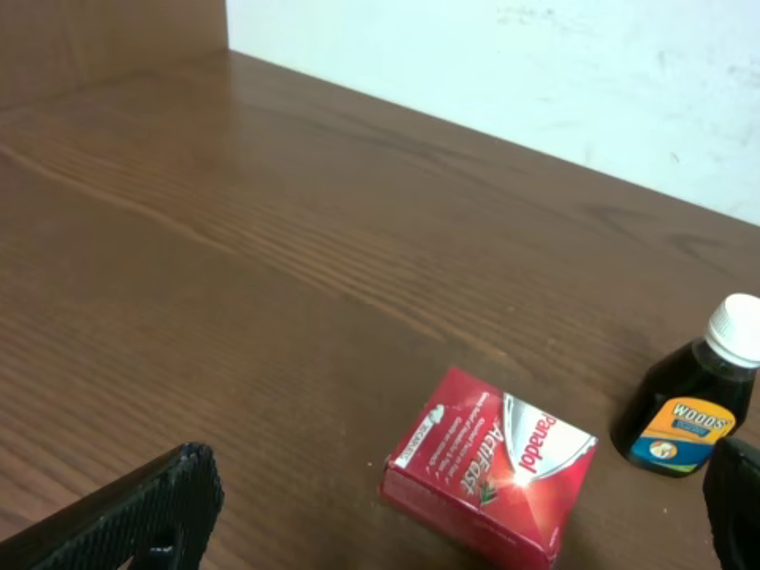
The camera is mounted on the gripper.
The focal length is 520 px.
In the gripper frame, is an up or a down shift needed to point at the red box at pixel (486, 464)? Down
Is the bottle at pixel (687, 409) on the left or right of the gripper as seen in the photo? Right
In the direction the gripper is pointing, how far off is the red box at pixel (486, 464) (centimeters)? About 10.9cm
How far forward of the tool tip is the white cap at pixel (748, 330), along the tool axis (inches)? About 5.1in
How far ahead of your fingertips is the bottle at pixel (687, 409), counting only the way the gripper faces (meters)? About 0.135m
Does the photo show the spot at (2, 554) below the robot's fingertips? Yes
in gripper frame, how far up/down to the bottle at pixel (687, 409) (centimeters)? Down: 9.8cm
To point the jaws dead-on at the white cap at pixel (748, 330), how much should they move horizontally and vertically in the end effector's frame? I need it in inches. Right: 5.3in; down: 1.9in
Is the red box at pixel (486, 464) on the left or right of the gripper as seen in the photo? Right
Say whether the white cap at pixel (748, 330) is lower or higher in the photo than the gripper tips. Higher
